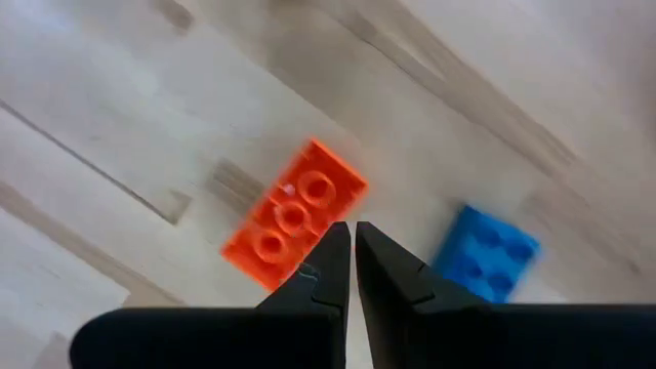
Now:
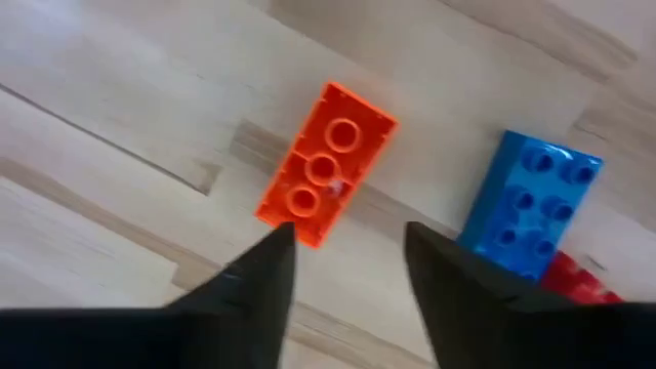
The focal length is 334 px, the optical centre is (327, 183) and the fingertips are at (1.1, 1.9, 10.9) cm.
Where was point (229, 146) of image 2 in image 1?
[204, 180]
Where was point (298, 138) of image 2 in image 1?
[274, 185]
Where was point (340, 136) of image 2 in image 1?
[314, 189]
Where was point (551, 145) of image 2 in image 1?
[501, 223]
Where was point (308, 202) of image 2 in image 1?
[275, 248]
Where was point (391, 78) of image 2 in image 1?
[368, 142]
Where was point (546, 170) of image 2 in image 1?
[494, 245]
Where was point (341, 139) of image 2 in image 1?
[315, 192]
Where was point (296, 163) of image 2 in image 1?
[269, 208]
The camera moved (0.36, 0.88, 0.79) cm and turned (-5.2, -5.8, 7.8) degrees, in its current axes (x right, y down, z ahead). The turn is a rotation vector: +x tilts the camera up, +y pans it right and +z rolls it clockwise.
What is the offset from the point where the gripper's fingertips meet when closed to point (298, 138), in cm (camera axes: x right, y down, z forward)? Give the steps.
In image 1: (274, 185)
Lens distortion: small
Without the rotation = (274, 185) rotated by (5.2, 5.8, -7.8) degrees = (307, 160)
Disparity in y = 160 - 138 = 22 px
Pixels from centre = 160 - 183 = -23 px
Depth = (focal length × move down - pixels from centre × move ahead) / disparity = (334 × 0.88 - (-23) × 0.79) / 22 = (293.92 - (-18.17)) / 22 = 312.09 / 22 = 14.2 cm
Right of the camera = (x - centre x) × depth / focal length = (298 - 327) × 14.2 / 334 = -1.2 cm
Down from the camera = (y - centre y) × depth / focal length = (138 - 183) × 14.2 / 334 = -1.9 cm
Offset = (right, down, depth) - fingertips = (-1.2, -1.9, 14.2) - (1.1, 1.9, 10.9) = (-2.3, -3.8, 3.3) cm
Is that point where the fingertips would close? no
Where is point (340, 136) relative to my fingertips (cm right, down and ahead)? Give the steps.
In image 1: (314, 189)
Lens distortion: small
Without the rotation = (314, 189) rotated by (5.2, 5.8, -7.8) degrees = (347, 158)
Disparity in y = 158 - 136 = 22 px
Pixels from centre = 158 - 183 = -25 px
Depth = (focal length × move down - pixels from centre × move ahead) / disparity = (334 × 0.88 - (-25) × 0.79) / 22 = (293.92 - (-19.75)) / 22 = 313.67 / 22 = 14.3 cm
Right of the camera = (x - centre x) × depth / focal length = (340 - 327) × 14.3 / 334 = 0.6 cm
Down from the camera = (y - centre y) × depth / focal length = (136 - 183) × 14.3 / 334 = -2.0 cm
Offset = (right, down, depth) - fingertips = (0.6, -2.0, 14.3) - (1.1, 1.9, 10.9) = (-0.5, -3.9, 3.4) cm
Is that point where the fingertips would close? no
